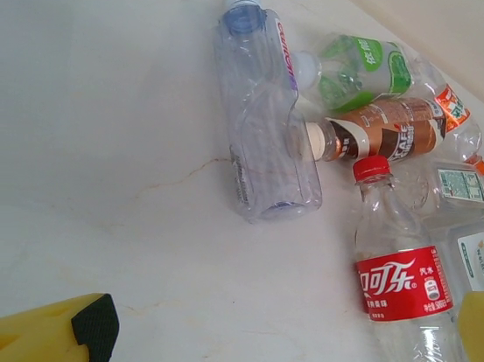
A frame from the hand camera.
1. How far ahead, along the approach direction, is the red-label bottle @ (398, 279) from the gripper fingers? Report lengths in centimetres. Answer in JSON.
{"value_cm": 12.0}
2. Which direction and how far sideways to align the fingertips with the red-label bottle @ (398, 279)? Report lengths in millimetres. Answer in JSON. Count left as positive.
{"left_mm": -81}
